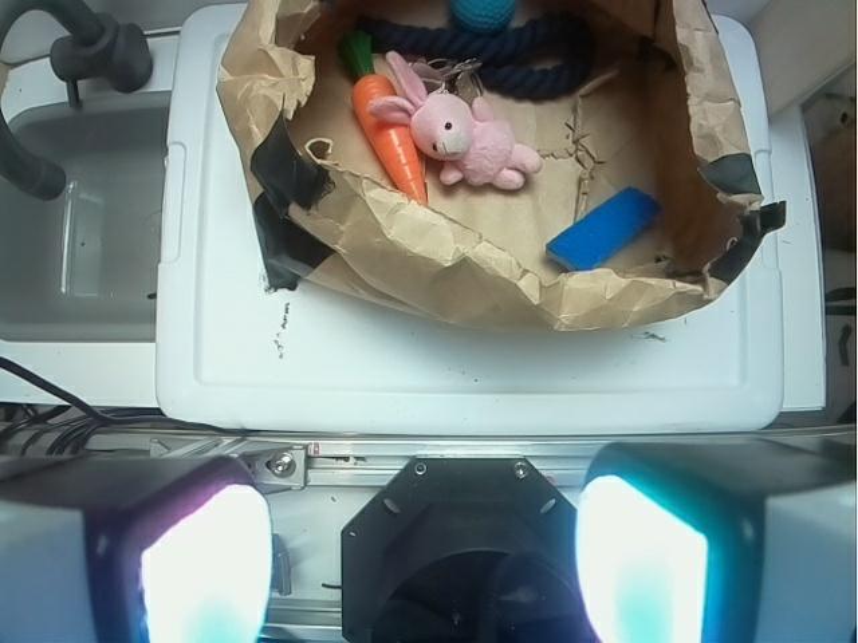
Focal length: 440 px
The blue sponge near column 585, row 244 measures 0.029 m across.
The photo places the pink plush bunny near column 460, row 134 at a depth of 0.251 m.
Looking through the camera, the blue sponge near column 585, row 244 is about 0.263 m away.
